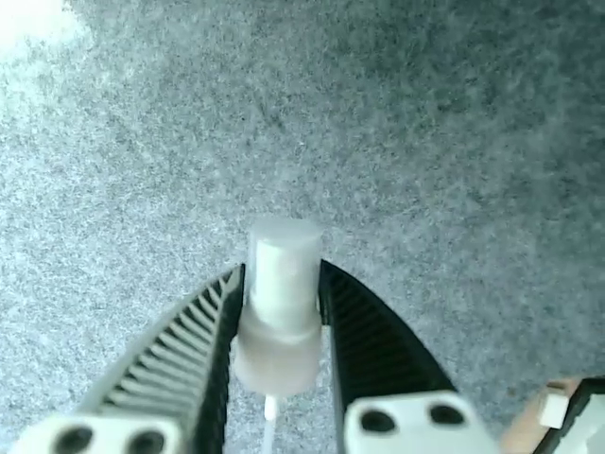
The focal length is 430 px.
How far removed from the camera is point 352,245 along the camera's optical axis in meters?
0.227

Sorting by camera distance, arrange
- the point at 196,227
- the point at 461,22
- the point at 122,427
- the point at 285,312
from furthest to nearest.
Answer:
the point at 196,227 > the point at 461,22 > the point at 285,312 > the point at 122,427

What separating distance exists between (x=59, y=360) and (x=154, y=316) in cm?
8.5

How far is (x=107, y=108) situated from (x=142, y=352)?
0.181 metres

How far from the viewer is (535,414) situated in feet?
0.761

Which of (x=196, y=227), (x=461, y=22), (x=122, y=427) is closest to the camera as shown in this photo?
(x=122, y=427)

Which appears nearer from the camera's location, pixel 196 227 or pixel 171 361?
pixel 171 361

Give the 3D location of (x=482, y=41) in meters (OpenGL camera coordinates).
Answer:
(0.080, 0.083, -0.189)

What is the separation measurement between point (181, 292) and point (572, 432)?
225 mm

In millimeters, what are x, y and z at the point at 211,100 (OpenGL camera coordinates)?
(-46, 67, -220)

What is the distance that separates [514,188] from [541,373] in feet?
0.329

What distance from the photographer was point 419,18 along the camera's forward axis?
0.191 metres

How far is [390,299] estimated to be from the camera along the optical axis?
231 millimetres

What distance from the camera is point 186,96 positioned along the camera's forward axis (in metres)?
0.222

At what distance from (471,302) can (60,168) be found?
0.241m

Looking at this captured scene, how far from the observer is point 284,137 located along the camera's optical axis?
218mm

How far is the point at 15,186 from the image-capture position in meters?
0.259

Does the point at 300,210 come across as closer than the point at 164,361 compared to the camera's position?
No

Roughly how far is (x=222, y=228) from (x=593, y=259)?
188mm

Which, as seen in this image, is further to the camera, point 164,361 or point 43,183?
point 43,183

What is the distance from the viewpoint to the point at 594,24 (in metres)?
0.178

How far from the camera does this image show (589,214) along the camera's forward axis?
0.655ft

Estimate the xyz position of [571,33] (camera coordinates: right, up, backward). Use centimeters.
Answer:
(11.5, 8.3, -18.1)
